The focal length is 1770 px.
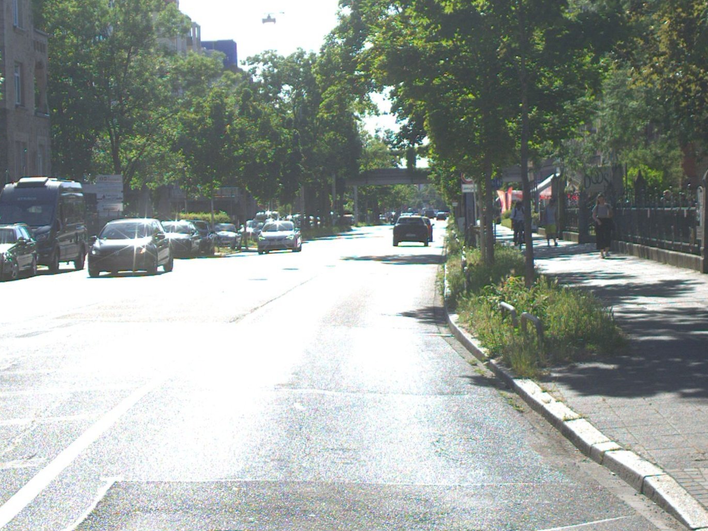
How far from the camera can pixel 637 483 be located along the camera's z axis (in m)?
10.6

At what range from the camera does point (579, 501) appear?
9812 millimetres

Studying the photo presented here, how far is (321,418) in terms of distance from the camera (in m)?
13.7

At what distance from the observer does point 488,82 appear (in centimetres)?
3543

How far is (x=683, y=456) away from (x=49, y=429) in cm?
447

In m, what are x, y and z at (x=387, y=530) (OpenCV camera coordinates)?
(0.17, 1.32, 8.91)

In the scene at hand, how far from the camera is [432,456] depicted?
38.0 ft

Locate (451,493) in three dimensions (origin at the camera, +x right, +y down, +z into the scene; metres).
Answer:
(0.55, 1.28, 10.07)

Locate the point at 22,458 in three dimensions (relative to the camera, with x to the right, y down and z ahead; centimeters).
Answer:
(-210, 121, 1119)

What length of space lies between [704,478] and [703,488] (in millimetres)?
164

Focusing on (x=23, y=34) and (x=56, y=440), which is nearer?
(x=56, y=440)

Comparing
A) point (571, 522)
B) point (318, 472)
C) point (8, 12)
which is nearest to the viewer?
point (571, 522)

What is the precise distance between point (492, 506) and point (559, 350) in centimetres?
772

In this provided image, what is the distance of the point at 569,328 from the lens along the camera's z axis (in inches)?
697

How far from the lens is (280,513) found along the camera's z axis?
9368 millimetres

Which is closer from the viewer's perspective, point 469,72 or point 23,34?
point 469,72

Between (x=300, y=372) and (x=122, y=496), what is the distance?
7.85m

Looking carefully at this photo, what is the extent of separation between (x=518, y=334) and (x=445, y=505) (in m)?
9.41

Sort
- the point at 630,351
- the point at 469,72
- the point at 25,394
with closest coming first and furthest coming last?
the point at 25,394, the point at 630,351, the point at 469,72

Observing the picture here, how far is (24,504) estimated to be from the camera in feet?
31.0

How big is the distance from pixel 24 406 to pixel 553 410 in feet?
13.8

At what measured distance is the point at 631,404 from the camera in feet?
45.3

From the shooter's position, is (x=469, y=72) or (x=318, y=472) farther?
(x=469, y=72)
